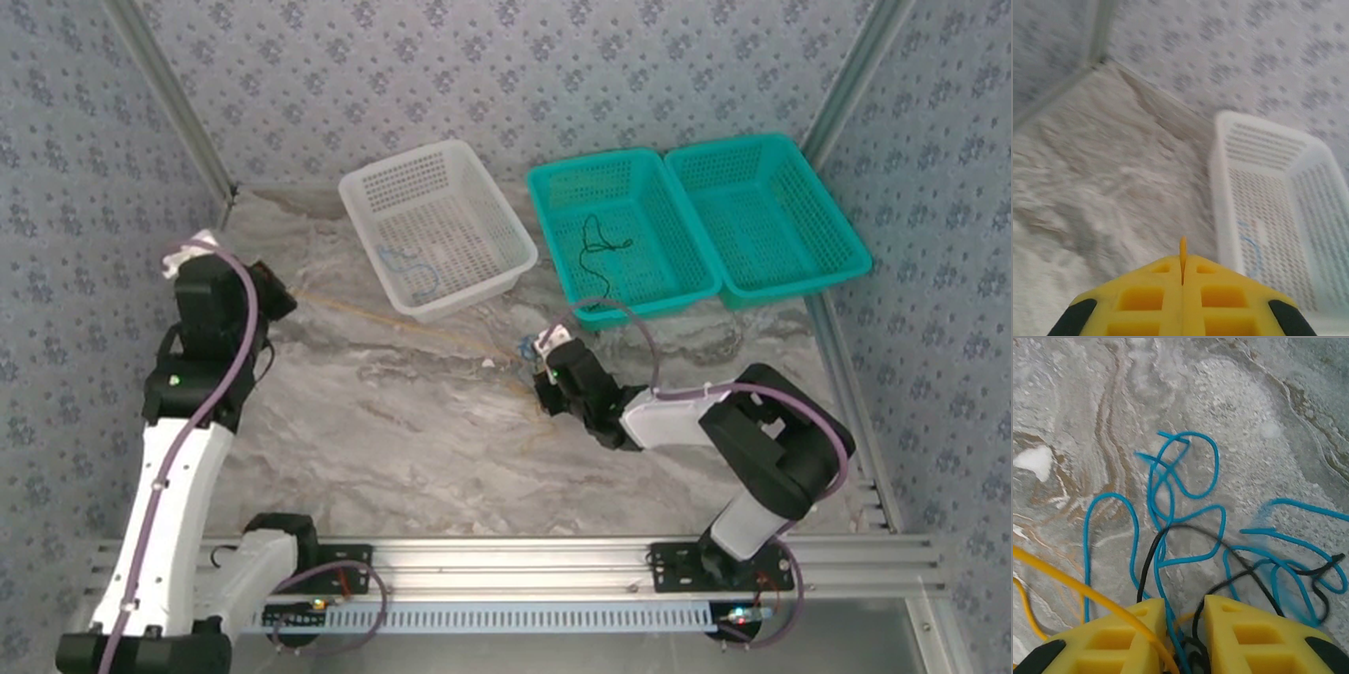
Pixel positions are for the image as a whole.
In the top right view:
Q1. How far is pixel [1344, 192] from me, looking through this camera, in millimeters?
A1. about 492 millimeters

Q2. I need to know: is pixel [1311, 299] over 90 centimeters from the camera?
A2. no

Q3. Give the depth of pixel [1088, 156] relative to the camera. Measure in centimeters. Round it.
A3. about 44 centimeters

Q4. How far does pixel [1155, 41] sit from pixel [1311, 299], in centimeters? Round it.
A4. about 55 centimeters

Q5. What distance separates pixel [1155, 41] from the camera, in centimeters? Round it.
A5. about 55 centimeters

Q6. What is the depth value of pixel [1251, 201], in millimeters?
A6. about 523 millimeters

